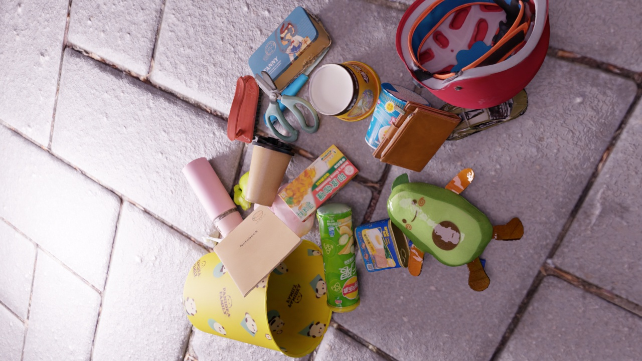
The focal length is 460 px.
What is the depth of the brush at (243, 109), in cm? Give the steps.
Edge pixels: (249, 75), (238, 140)
Physical size across the view ≈ 14.6 cm
Size in the image = √((249 - 238)² + (140 - 75)²) = 66 px
Depth = focal length × physical size / size in the image = 460 × 14.6 / 66 = 101.8 cm
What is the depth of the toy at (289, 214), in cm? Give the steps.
Edge pixels: (277, 195), (311, 229)
Physical size across the view ≈ 10.5 cm
Size in the image = √((311 - 277)² + (229 - 195)²) = 48 px
Depth = focal length × physical size / size in the image = 460 × 10.5 / 48 = 100.6 cm
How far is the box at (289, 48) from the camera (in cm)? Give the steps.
Edge pixels: (311, 14), (254, 75)
Physical size across the view ≈ 17.1 cm
Size in the image = √((311 - 254)² + (75 - 14)²) = 83 px
Depth = focal length × physical size / size in the image = 460 × 17.1 / 83 = 94.8 cm
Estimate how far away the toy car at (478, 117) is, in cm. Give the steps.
Edge pixels: (440, 109), (526, 93)
Physical size across the view ≈ 15.5 cm
Size in the image = √((526 - 440)² + (109 - 93)²) = 87 px
Depth = focal length × physical size / size in the image = 460 × 15.5 / 87 = 82.0 cm
